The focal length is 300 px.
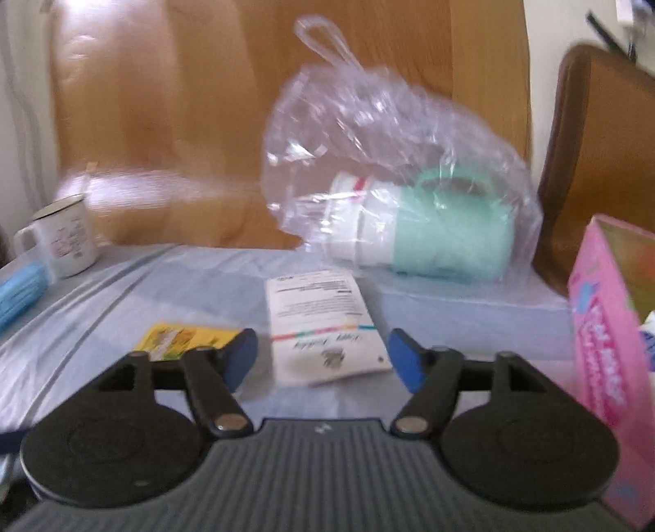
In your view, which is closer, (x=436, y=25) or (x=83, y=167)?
(x=436, y=25)

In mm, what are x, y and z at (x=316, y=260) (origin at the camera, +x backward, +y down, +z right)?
(-284, -14, -12)

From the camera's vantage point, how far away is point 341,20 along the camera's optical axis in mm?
210

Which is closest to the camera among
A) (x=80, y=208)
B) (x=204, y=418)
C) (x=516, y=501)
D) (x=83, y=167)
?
(x=516, y=501)

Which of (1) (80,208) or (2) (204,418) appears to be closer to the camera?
(2) (204,418)

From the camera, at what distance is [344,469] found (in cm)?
4.7

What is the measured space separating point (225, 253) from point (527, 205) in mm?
298

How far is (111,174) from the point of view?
341mm

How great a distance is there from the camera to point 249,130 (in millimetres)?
284

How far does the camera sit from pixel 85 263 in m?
0.278

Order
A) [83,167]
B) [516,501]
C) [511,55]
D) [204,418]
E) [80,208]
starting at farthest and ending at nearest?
1. [83,167]
2. [80,208]
3. [511,55]
4. [204,418]
5. [516,501]

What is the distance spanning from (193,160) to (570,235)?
17.36 inches

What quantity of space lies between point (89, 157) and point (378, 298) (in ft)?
1.521

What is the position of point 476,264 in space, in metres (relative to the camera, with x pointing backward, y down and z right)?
(-0.214, -0.009, 0.113)

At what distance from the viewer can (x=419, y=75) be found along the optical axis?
23.2cm

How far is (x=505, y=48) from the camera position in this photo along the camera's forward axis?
7.65 inches

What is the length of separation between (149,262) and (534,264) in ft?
1.447

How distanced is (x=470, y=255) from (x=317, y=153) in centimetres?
14.1

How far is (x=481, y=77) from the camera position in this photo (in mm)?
219

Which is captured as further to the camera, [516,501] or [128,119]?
[128,119]

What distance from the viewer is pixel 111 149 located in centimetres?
32.1

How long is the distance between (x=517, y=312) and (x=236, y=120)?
325 millimetres

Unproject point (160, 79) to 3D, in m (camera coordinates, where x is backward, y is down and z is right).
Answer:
(-0.261, -0.231, -0.199)
